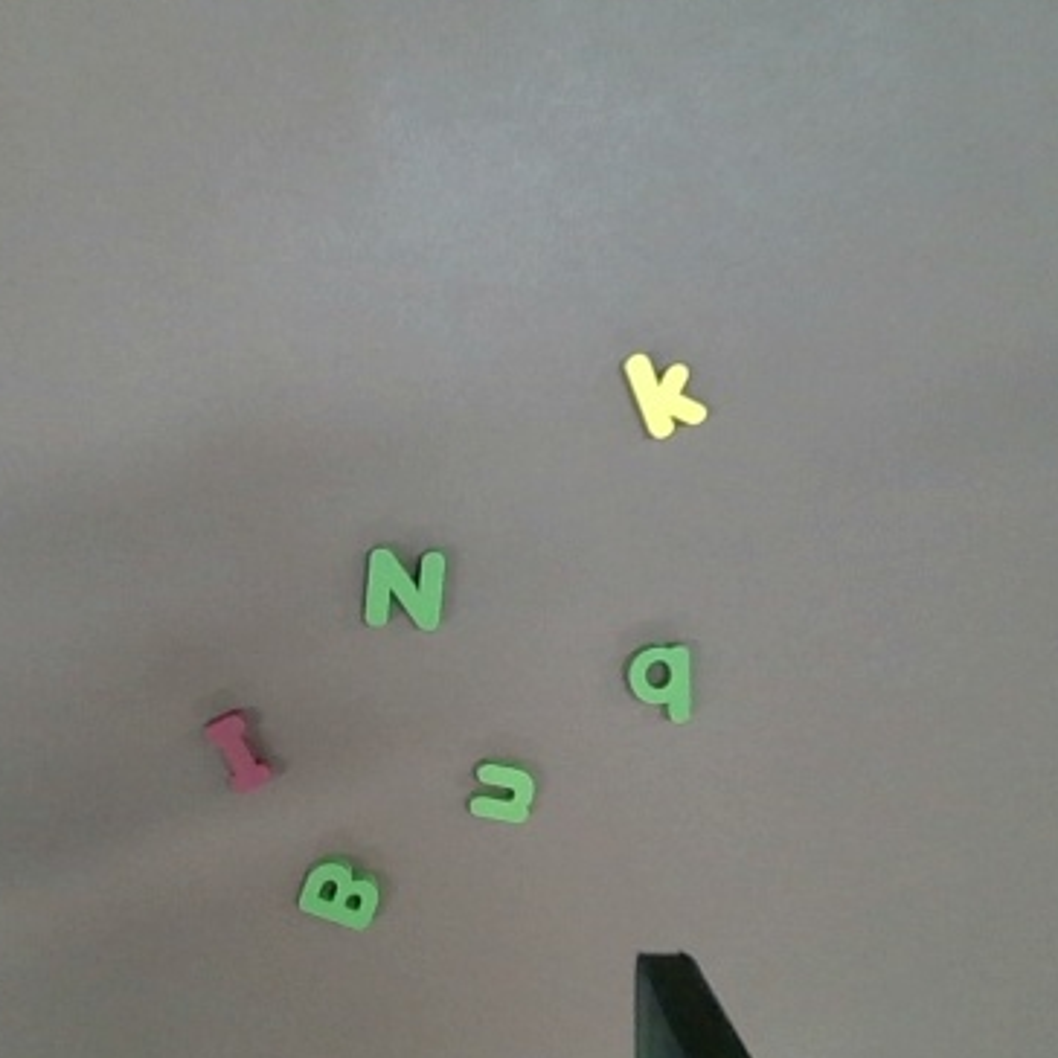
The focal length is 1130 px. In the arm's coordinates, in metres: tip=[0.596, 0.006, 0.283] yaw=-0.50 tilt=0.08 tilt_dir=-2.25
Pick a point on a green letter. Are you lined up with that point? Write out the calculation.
Green letter: at (422, 591)
Spot straight below the gripper: (356, 572)
Gap right in the image ≈ 0.027 m
Gap up in the image ≈ -0.007 m
Image right, in the arm's axes = (cos(yaw), sin(yaw)) = (cos(-0.50), sin(-0.50)) = (0.878, -0.479)
Image up, in the arm's axes = (-sin(yaw), cos(yaw)) = (0.479, 0.878)
Move = gap right × image right + gap up × image up = 0.027 × (0.878, -0.479) + (-0.007) × (0.479, 0.878) = (0.020, -0.019) m
Goal = tip + move = (0.596, 0.006) + (0.020, -0.019) = (0.616, -0.013) m
Length of the move = √(0.020² + (-0.019)²) = 0.028 m
Lined up (within 0.02 m)? 0.028 ≥ 0.02, so no
